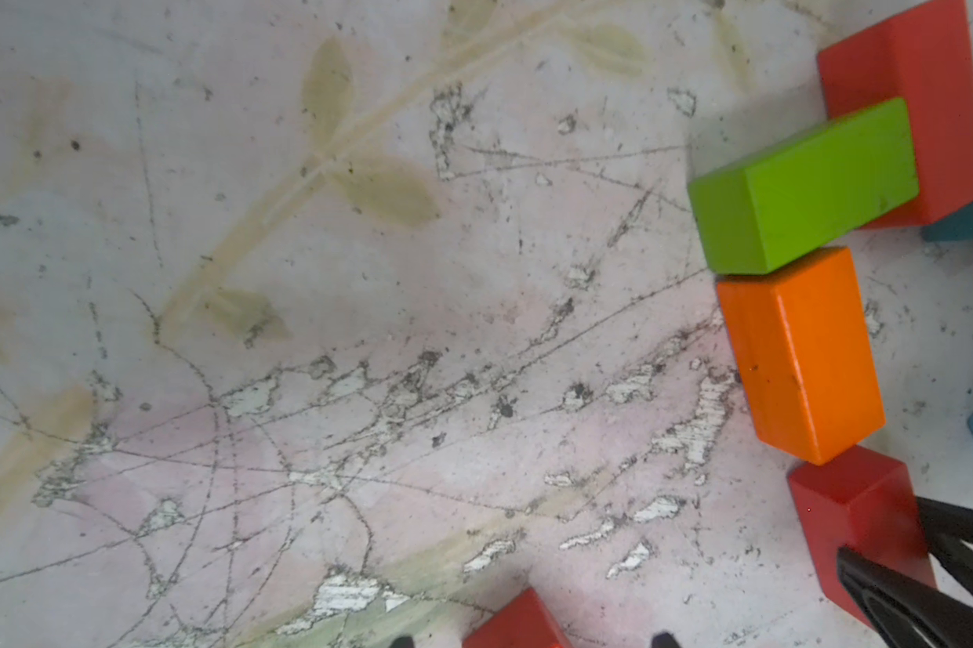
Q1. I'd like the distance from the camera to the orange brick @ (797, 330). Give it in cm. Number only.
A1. 16.0

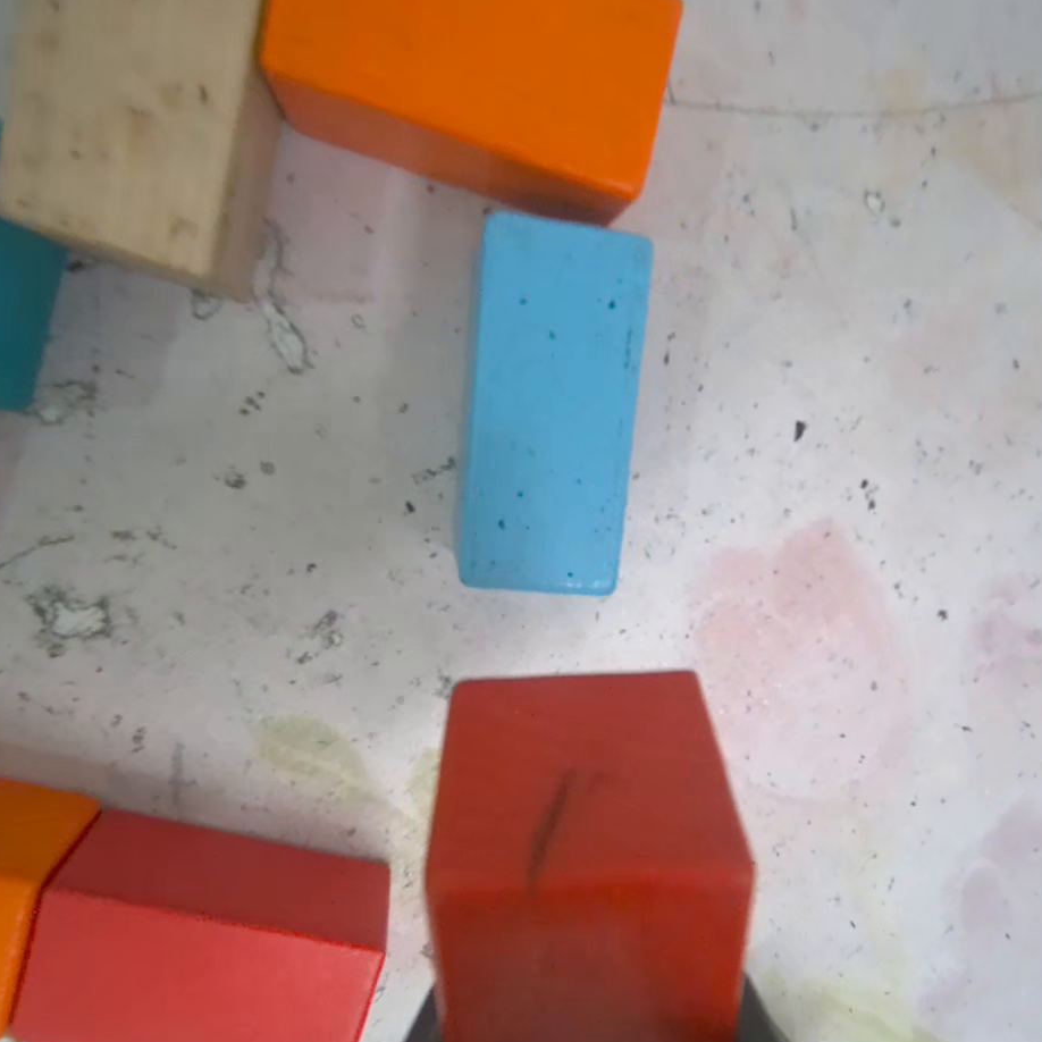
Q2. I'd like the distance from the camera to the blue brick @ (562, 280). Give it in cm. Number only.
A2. 12.6

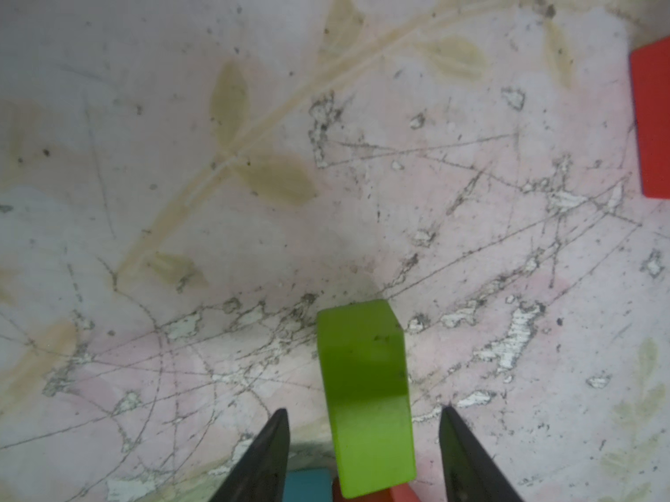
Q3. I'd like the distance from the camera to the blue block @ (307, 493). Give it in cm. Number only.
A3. 13.0

